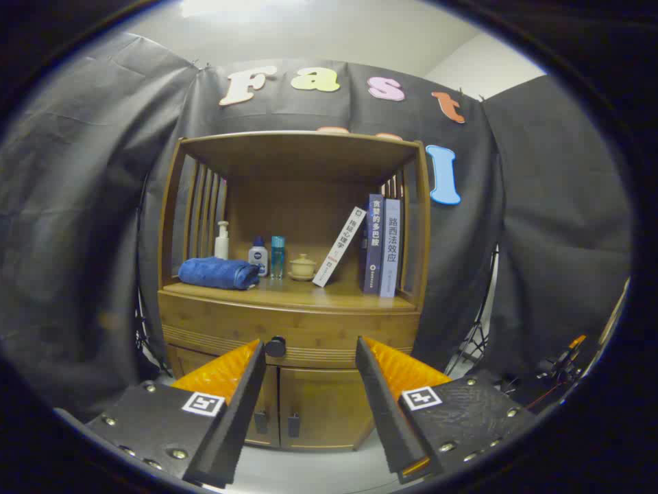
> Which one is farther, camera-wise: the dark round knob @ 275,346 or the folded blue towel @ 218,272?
the folded blue towel
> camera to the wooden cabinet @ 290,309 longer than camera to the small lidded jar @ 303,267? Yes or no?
no
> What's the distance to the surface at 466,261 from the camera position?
83.0 cm
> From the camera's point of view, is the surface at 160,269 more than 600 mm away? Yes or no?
no
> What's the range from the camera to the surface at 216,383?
7.5 cm
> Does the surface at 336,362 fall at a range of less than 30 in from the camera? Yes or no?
yes
